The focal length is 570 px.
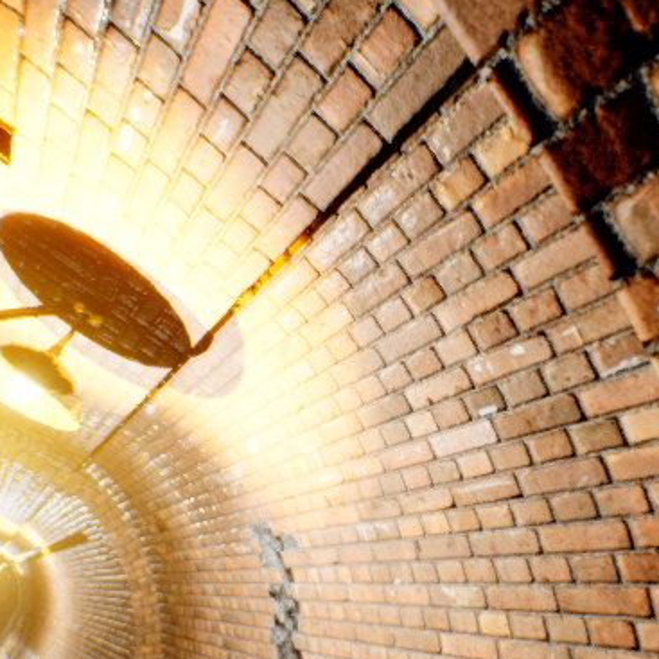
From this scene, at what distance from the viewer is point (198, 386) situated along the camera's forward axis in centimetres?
305

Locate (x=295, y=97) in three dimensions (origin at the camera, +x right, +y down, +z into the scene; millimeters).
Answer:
(-63, -507, 1428)

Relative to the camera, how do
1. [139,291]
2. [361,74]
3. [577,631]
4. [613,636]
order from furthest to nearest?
1. [139,291]
2. [577,631]
3. [613,636]
4. [361,74]

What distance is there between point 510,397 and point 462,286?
0.35 metres

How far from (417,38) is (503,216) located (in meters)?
0.44

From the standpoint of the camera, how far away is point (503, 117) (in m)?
1.31

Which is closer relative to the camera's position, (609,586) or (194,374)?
(609,586)

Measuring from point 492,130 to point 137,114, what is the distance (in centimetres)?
94

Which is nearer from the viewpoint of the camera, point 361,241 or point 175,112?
point 175,112

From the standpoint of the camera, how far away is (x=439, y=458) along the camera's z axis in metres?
1.93

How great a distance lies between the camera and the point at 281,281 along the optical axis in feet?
6.95

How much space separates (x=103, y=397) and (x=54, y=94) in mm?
2097

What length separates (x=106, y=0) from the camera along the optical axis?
149cm

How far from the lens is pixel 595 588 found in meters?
1.47

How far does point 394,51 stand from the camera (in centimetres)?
124

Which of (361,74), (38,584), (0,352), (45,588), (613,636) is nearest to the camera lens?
(361,74)

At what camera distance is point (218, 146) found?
64.9 inches

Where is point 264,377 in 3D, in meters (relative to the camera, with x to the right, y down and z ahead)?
(-0.27, 0.23, 2.58)

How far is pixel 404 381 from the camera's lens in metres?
1.94

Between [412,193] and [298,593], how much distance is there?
2.33 meters

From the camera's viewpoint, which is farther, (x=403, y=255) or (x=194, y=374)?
(x=194, y=374)

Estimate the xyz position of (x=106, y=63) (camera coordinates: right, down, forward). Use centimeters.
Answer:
(-53, -63, 162)

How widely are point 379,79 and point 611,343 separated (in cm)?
79
